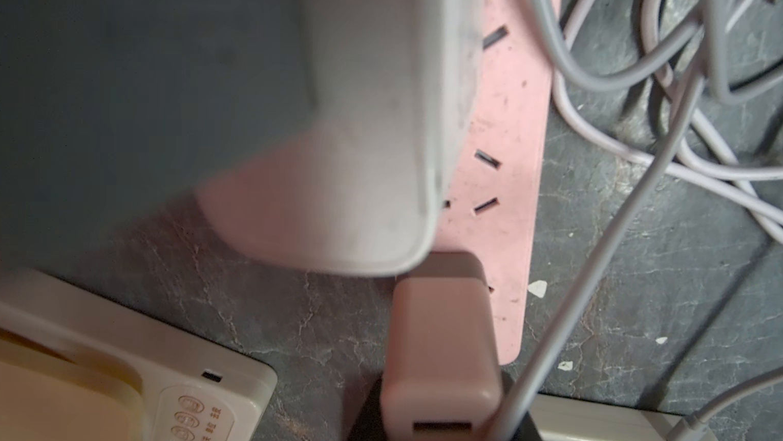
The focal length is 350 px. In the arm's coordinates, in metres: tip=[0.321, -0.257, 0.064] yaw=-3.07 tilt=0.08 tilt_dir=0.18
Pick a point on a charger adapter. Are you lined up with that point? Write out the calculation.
Charger adapter: pixel (438, 333)
Where the gripper would land: (440, 390)
Gap right in the picture ≈ 0.000 m
Gap up in the picture ≈ 0.025 m
Picture right, in the arm's axes = (cos(yaw), sin(yaw)) = (cos(-3.07), sin(-3.07)) = (-0.997, -0.072)
Picture up, in the arm's axes = (-sin(yaw), cos(yaw)) = (0.072, -0.997)
Move = gap right · picture right + gap up · picture up = 0.000 · (-0.997, -0.072) + 0.025 · (0.072, -0.997) = (0.002, -0.025) m
New position = tip + move = (0.321, -0.257) + (0.002, -0.025) = (0.323, -0.282) m
Length of the move = √(0.002² + (-0.025)²) = 0.025 m
Lined up (within 0.02 m)? 0.025 ≥ 0.02, so no
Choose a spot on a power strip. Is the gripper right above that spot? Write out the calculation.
Power strip: pixel (505, 157)
Where the gripper would land: (440, 390)
Gap right in the picture ≈ 0.016 m
Gap up in the picture ≈ 0.054 m
Picture right, in the arm's axes = (cos(yaw), sin(yaw)) = (cos(-3.07), sin(-3.07)) = (-0.997, -0.072)
Picture up, in the arm's axes = (-sin(yaw), cos(yaw)) = (0.072, -0.997)
Move = gap right · picture right + gap up · picture up = 0.016 · (-0.997, -0.072) + 0.054 · (0.072, -0.997) = (-0.012, -0.055) m
New position = tip + move = (0.321, -0.257) + (-0.012, -0.055) = (0.309, -0.312) m
Length of the move = √((-0.012)² + (-0.055)²) = 0.056 m
Lined up (within 0.02 m)? 0.056 ≥ 0.02, so no
